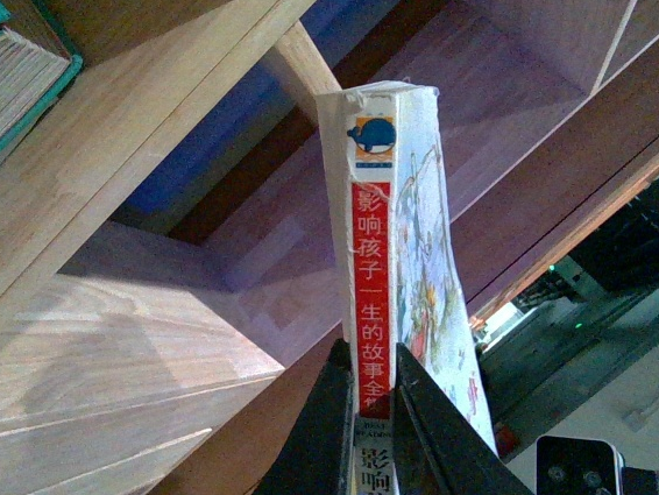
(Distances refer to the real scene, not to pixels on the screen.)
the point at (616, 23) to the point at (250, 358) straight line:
656 mm
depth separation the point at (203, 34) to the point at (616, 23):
348 mm
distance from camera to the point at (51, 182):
217 mm
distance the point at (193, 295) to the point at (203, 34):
580 mm
